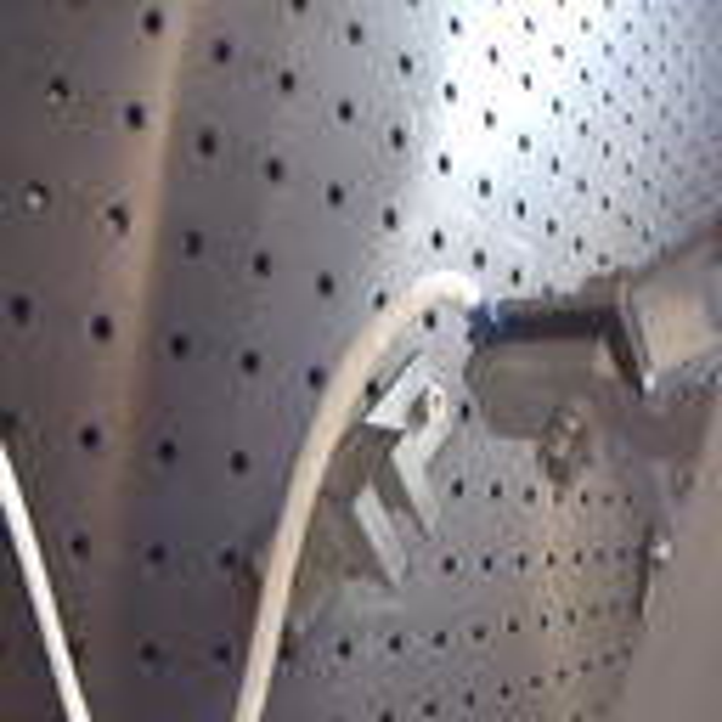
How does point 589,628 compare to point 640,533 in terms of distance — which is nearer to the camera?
point 589,628

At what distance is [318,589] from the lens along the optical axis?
0.200 metres

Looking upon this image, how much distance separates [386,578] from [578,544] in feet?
0.506

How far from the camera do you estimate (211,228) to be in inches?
7.06

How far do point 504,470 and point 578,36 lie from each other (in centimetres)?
18.4

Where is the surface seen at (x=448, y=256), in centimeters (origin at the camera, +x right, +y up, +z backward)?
(3.3, 3.3, -23.7)

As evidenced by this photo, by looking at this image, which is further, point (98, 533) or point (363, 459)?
point (363, 459)

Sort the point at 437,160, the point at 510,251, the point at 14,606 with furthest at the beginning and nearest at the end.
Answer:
the point at 510,251, the point at 437,160, the point at 14,606

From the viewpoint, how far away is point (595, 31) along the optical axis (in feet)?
0.999

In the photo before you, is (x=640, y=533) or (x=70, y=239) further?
(x=640, y=533)

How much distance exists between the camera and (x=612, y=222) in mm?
312

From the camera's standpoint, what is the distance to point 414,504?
7.59 inches

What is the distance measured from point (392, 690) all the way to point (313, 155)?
6.23 inches

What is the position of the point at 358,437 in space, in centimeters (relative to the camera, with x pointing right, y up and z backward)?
(-0.3, -1.9, -20.9)

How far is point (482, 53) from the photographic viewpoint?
0.249 meters

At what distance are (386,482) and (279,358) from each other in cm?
5.3

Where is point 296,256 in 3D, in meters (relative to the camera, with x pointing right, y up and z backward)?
(-0.024, 0.027, -0.197)

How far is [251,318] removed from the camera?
7.40 inches

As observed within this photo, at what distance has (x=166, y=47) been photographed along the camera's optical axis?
0.168 meters

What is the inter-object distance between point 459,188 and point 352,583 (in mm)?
127

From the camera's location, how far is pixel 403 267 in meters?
0.224

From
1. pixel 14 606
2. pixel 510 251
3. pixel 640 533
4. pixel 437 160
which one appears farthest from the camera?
pixel 640 533

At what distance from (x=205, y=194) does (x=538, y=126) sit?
0.559 feet
